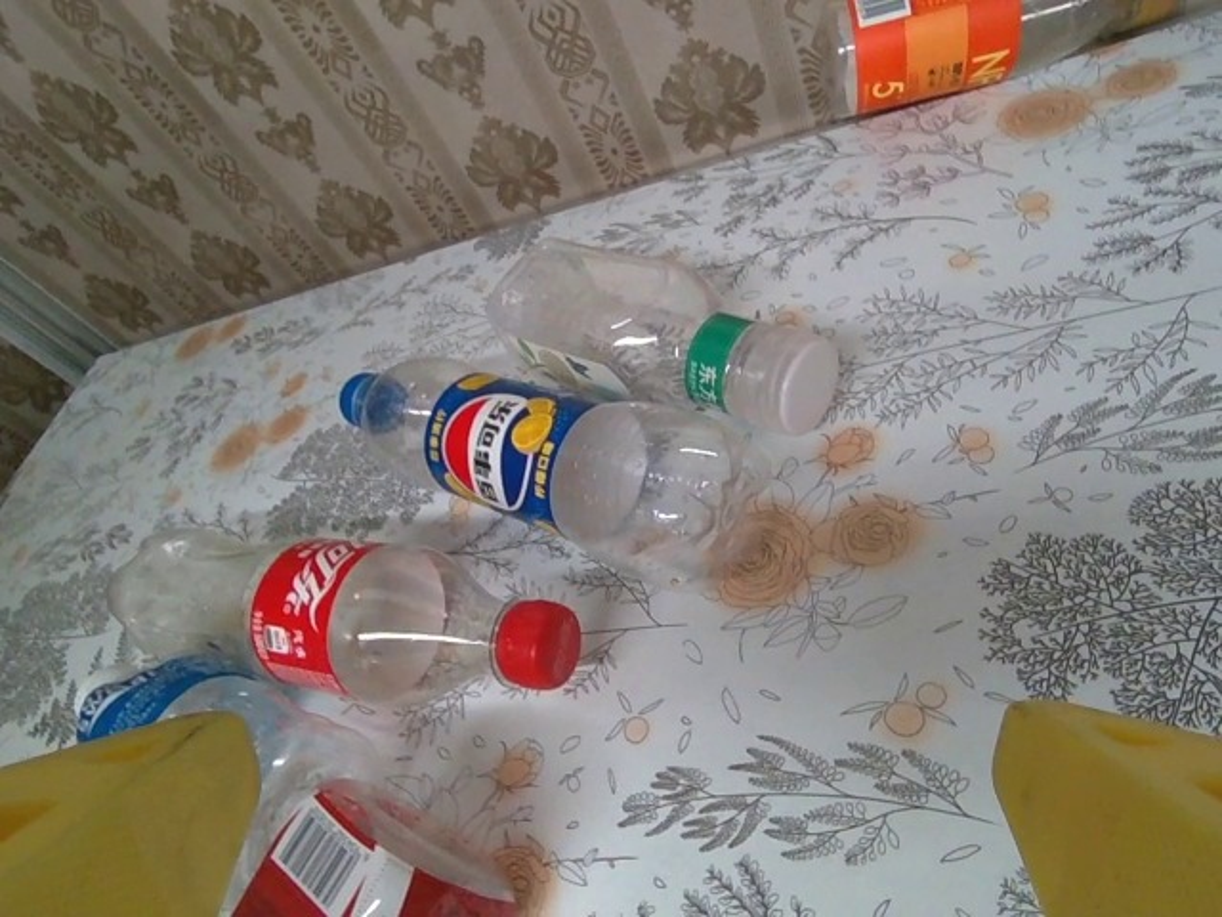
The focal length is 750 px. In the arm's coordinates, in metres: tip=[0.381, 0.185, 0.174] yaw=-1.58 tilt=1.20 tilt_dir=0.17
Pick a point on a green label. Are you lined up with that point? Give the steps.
Green label: pixel (722, 329)
Spot straight below the gripper: below the picture
Gap right in the picture ≈ 0.000 m
Gap up in the picture ≈ 0.194 m
Picture right, in the arm's axes = (cos(yaw), sin(yaw)) = (cos(-1.58), sin(-1.58)) = (-0.009, -1.000)
Picture up, in the arm's axes = (-sin(yaw), cos(yaw)) = (1.000, -0.009)
Move = gap right * picture right + gap up * picture up = 0.000 * (-0.009, -1.000) + 0.194 * (1.000, -0.009) = (0.194, -0.002) m
New position = tip + move = (0.381, 0.185) + (0.194, -0.002) = (0.575, 0.183) m
Distance to move = sqrt(0.194^2 + (-0.002)^2) = 0.194 m
Lined up (within 0.02 m)? 0.194 >= 0.02, so no
